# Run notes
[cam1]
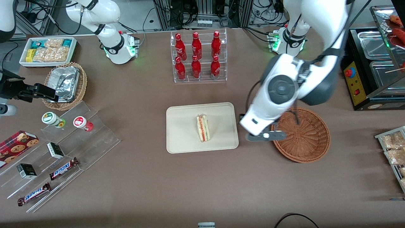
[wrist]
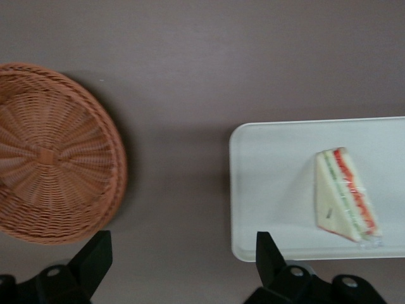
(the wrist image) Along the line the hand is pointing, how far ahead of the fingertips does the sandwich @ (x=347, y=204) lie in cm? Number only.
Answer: 19.1
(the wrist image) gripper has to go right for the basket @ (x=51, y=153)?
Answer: nope
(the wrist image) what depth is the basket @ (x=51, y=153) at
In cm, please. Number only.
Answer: 41.6
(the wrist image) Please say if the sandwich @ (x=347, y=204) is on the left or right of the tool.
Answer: right
